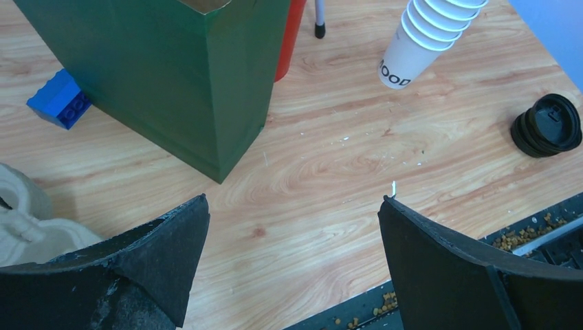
> The white paper cup located at column 412, row 54, left or right of the fingertips, and how much? I need it in millimetres. Answer in a sentence.
The lateral shift required before the jaws line up with the white paper cup located at column 412, row 54 is 178 mm to the right.
> which way to nudge the arm for the blue brick, left or right
Answer in a sentence.
The blue brick lies to the gripper's left.
> What direction, left or right, puts the gripper in line with the green paper bag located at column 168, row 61? Answer in a sentence.
To line up with the green paper bag, the gripper must shift left.
> Along the gripper's pointing direction, how far is the fingertip plane from the blue brick? I need it in millimetres. Answer in a sentence.
For the fingertips to be even with the blue brick, the arm must advance 206 mm.
> Suppose you drive the end effector forward by 200 mm. Would you still come up short of the green paper bag? (yes/no)
No
